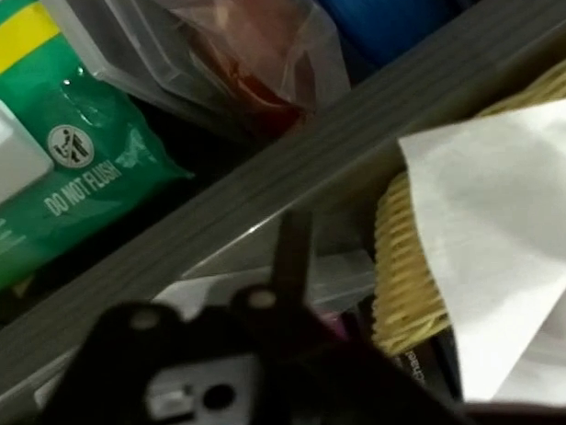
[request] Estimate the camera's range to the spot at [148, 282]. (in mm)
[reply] 272 millimeters
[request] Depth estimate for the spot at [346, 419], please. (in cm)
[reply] 8.6 centimeters
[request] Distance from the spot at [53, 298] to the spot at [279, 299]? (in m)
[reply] 0.191 meters
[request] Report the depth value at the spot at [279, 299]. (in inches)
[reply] 4.8 inches
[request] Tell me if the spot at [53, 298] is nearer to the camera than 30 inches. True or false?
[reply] True
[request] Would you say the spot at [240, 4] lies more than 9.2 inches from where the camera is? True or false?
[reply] True
